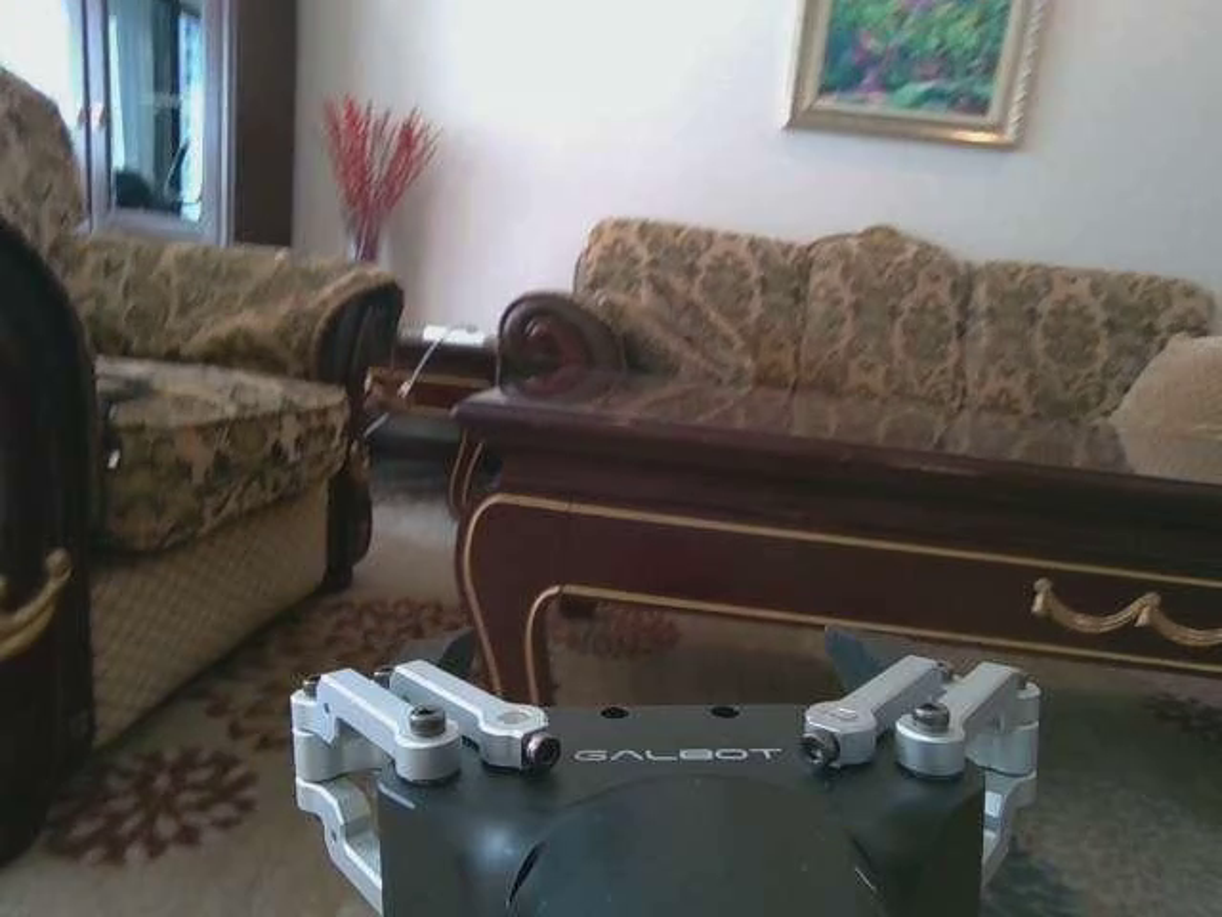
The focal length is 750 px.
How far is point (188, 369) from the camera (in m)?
1.12
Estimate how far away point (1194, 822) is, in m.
1.04
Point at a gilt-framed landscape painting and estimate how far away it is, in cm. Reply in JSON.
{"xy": [909, 67], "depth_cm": 251.0}
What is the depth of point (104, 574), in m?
0.83
